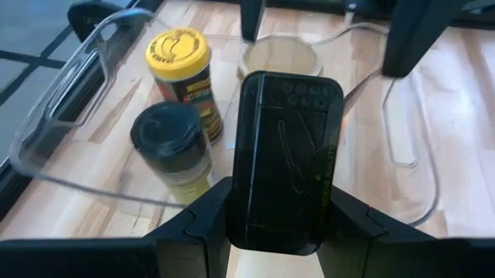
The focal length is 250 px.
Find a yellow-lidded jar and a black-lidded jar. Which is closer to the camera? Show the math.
Yellow-lidded jar: at (178, 50), depth ≈ 18.6 cm
Black-lidded jar: at (168, 140), depth ≈ 15.0 cm
Compare the depths: 15.0 < 18.6
Closer: black-lidded jar
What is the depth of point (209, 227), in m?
0.06
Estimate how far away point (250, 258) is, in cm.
21.2
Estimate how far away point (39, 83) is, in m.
1.54
